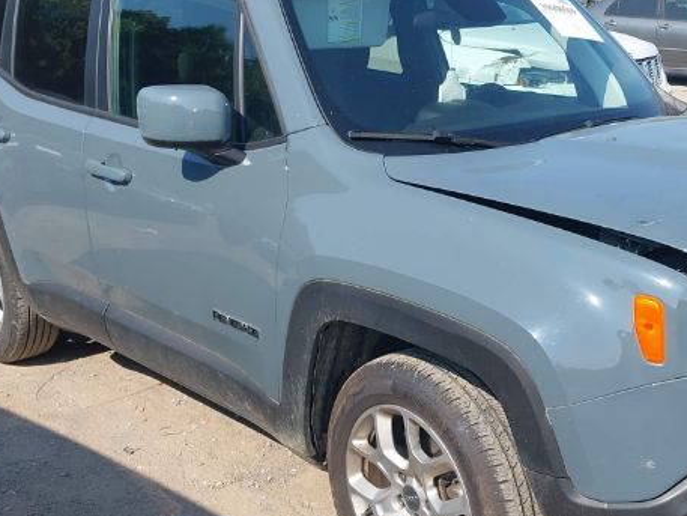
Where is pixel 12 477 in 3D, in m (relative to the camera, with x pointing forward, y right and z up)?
(4.41, -1.29, -0.86)

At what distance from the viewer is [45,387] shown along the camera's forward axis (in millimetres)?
5285

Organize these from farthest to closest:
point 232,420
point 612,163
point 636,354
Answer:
point 232,420
point 612,163
point 636,354

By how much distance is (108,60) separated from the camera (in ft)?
14.3

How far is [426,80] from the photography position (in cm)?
367

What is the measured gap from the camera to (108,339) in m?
4.56

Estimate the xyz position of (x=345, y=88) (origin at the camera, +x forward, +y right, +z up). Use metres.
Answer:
(3.54, 0.01, 0.55)

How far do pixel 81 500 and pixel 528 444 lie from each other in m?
2.09

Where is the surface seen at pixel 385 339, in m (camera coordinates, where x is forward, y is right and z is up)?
(3.38, 0.13, -0.25)

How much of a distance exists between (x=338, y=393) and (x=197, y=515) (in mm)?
936

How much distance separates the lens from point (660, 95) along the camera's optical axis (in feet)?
14.1

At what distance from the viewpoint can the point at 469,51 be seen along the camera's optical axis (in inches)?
153

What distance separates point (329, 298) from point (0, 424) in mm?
2279

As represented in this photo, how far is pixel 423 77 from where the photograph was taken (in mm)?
3675

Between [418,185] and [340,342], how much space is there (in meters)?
0.59

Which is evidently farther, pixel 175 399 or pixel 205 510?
pixel 175 399

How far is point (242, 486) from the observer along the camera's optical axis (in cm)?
422

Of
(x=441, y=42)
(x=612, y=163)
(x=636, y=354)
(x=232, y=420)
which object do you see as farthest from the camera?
(x=232, y=420)

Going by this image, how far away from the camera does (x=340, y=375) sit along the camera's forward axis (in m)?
3.48

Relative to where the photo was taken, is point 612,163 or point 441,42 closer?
point 612,163

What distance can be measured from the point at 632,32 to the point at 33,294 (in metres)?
14.4

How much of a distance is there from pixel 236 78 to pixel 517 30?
114 cm

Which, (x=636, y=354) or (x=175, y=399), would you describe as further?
(x=175, y=399)
